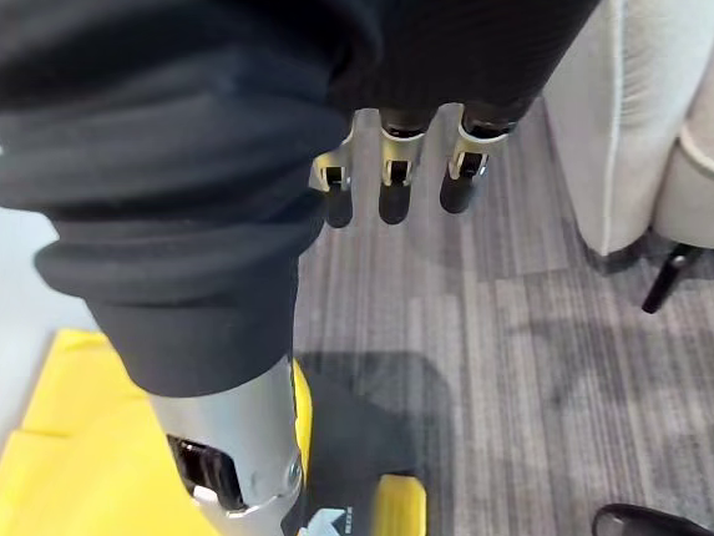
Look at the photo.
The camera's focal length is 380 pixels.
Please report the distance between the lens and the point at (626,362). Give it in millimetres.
526 millimetres

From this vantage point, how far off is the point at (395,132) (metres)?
0.152 metres

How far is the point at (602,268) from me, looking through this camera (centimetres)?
58.9 centimetres

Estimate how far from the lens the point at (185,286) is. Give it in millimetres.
48 millimetres

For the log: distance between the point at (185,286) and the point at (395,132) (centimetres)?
12.4 centimetres

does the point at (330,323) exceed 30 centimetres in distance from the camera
yes

